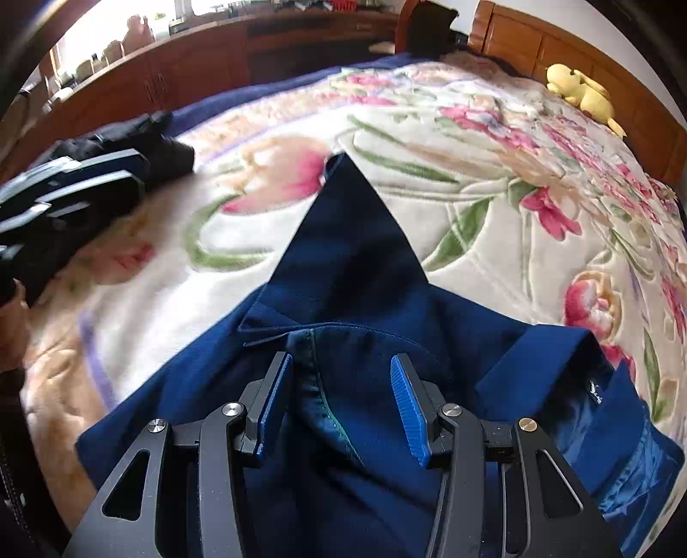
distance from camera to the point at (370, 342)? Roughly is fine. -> Roughly 0.13 m.
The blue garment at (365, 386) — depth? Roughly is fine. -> Close to 0.13 m.
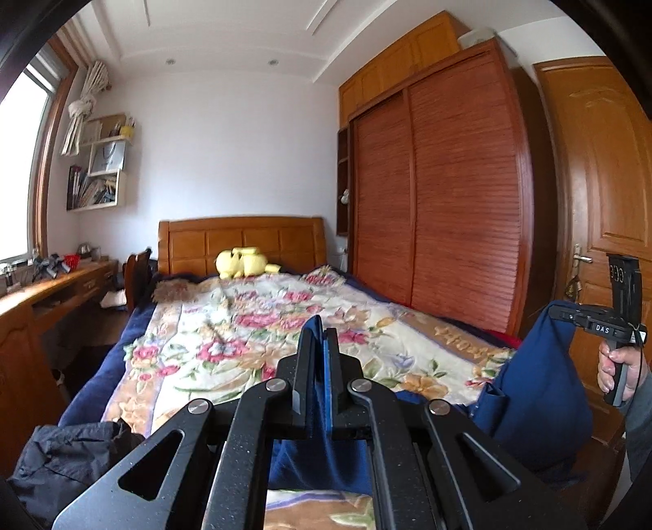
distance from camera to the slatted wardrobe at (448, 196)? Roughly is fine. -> Roughly 1.08 m.
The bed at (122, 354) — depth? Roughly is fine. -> Close to 0.69 m.
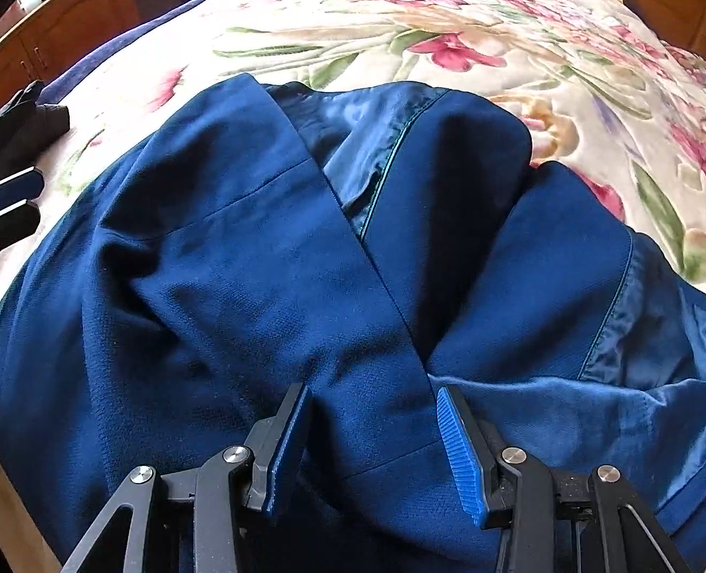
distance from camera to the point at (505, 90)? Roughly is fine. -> Roughly 0.20 m.
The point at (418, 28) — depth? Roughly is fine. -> Close to 0.25 m.
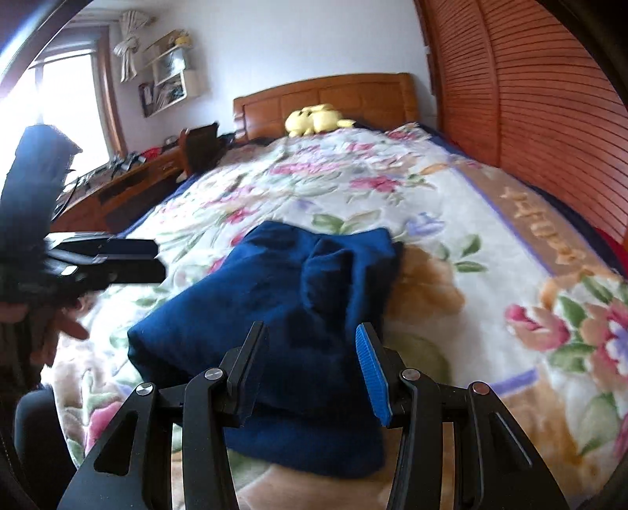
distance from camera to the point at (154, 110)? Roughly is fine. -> Roughly 1.51 m.
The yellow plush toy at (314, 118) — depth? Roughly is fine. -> Close to 1.35 m.
